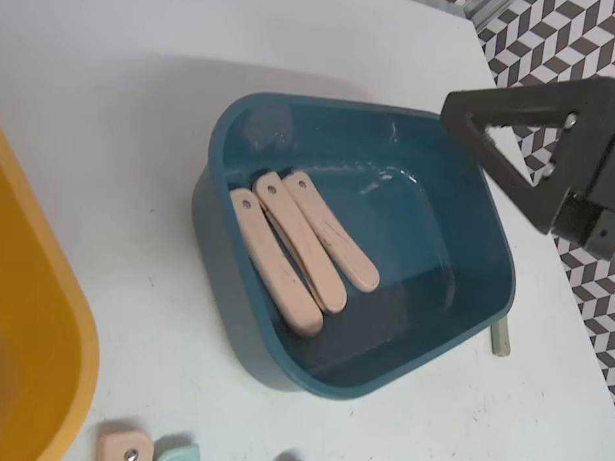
Seen from the camera, the surface at (114, 411) lies at a depth of 224 millimeters.
The surface at (356, 326) and the surface at (96, 157) are 192 millimeters apart.
In this image, the depth of the surface at (96, 157) is roughly 261 millimeters.
